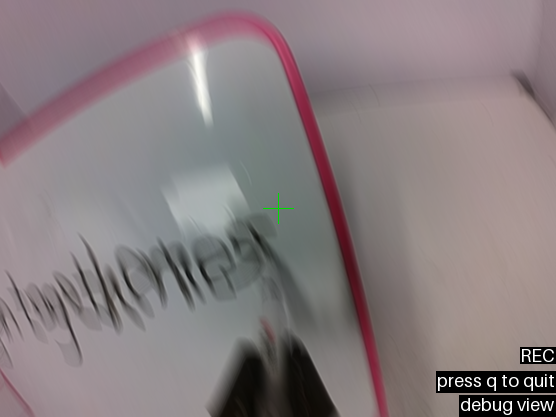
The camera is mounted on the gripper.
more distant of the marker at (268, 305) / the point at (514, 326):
point at (514, 326)
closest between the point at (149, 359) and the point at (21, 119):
point at (149, 359)
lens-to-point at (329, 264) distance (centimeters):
13.8
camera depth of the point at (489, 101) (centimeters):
35.9
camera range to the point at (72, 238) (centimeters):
14.4
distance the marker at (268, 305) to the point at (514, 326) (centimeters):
24.4
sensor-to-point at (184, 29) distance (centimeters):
42.4
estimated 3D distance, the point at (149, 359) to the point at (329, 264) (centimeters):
12.4
